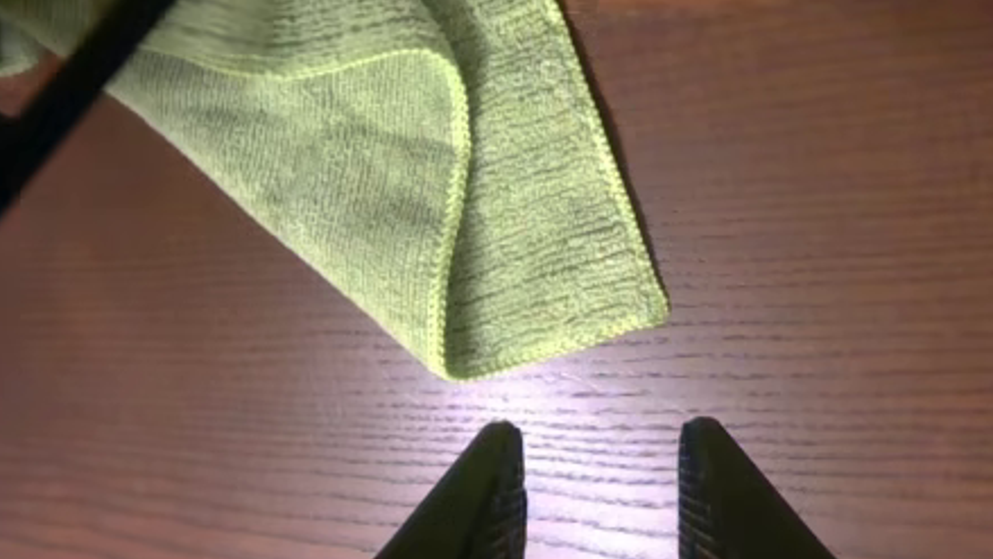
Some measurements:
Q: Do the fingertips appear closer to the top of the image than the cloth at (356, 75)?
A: no
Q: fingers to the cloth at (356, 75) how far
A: about 16.2 cm
